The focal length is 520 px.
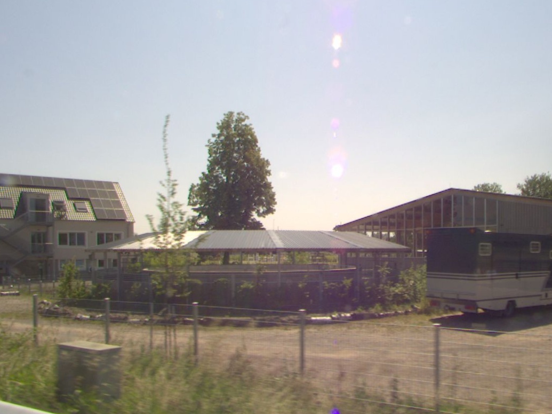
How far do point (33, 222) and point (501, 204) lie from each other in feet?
138

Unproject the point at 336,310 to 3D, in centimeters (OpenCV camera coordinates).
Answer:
(265, 431, 2242)

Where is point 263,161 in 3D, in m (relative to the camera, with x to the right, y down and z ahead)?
(-1.01, -3.92, 48.66)

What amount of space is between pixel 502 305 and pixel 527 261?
99.7 inches

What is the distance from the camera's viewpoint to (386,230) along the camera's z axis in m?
51.1

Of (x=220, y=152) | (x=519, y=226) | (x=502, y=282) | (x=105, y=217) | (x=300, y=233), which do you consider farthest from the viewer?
(x=105, y=217)

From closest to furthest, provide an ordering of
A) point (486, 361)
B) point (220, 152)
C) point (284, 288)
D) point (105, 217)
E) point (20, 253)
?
point (486, 361)
point (284, 288)
point (220, 152)
point (20, 253)
point (105, 217)

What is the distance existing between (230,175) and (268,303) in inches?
1026

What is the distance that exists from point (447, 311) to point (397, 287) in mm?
2953

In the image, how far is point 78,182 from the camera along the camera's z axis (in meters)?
61.4

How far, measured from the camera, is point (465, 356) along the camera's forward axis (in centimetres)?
1390

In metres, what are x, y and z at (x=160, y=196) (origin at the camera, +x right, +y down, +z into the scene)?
(-2.50, -0.20, 11.93)

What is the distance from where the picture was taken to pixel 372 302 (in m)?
23.8

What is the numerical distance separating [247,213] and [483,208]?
74.4 feet

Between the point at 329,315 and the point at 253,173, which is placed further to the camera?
the point at 253,173

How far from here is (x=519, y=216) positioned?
39.1 meters

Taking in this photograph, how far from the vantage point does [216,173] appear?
51658 millimetres

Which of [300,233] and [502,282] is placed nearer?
[502,282]

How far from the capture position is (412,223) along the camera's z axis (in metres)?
56.3

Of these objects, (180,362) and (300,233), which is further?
(300,233)

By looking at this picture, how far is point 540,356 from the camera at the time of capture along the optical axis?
1359cm

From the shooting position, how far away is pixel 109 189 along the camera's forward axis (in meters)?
62.2

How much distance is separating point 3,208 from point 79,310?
34667mm
